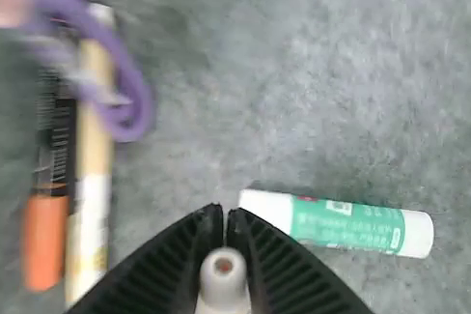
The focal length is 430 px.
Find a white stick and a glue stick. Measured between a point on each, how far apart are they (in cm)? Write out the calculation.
White stick: at (222, 302), depth ~ 11.4 cm
Glue stick: at (339, 225), depth ~ 18.1 cm
Difference across the image ~ 4.3 cm
Depth difference = 18.1 - 11.4 = 6.7 cm
Straight-line distance = sqrt(difference across the image**2 + depth difference**2) = sqrt(4.3**2 + 6.7**2) = 8.0 cm
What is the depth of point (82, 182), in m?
0.182
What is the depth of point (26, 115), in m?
0.186
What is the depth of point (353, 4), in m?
0.194
